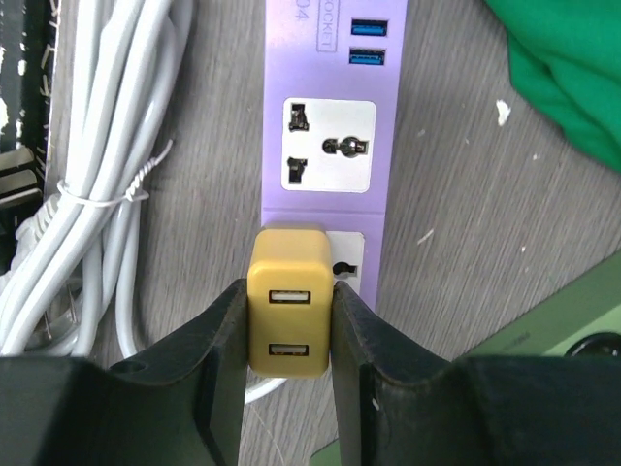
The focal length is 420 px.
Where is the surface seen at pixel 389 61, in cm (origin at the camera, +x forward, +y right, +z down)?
(14.6, 2.7, -5.9)

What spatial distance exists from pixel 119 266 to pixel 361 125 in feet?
0.37

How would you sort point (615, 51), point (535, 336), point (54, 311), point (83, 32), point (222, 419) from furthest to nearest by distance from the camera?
point (535, 336) → point (54, 311) → point (615, 51) → point (83, 32) → point (222, 419)

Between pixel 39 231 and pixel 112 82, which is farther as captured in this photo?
pixel 39 231

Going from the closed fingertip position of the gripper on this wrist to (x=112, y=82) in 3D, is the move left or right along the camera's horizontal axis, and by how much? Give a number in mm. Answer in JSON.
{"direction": "left", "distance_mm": 56}

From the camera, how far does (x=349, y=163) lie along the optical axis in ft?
0.51

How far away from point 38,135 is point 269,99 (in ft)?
0.35

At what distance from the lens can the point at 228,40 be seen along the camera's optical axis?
6.73 inches

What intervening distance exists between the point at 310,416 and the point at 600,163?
0.630 feet

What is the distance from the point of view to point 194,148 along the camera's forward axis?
18.2 cm

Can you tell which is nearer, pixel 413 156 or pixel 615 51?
pixel 615 51

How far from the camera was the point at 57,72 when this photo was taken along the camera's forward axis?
0.17m

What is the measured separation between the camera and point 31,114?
17.3cm

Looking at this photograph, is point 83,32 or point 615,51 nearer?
point 83,32

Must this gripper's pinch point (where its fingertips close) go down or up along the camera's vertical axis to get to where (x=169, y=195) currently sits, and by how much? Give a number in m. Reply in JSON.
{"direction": "up", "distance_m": 0.037}

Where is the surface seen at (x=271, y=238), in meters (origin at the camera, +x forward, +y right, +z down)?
(0.141, -0.013, 0.002)

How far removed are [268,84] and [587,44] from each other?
116 millimetres

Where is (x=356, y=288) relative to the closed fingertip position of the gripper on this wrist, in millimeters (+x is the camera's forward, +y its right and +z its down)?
(22, 27, 3)

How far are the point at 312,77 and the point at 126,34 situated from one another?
0.06m

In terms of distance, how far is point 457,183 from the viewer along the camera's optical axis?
197mm

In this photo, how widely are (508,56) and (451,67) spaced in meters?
0.02

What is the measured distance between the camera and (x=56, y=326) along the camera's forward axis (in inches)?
7.08

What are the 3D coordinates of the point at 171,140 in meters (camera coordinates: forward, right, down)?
(0.180, -0.060, -0.040)

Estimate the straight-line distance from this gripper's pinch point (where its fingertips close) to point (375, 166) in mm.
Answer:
55

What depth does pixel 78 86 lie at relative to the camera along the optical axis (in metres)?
0.13

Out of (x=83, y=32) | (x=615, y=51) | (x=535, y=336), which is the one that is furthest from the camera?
(x=535, y=336)

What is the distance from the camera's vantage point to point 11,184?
174 mm
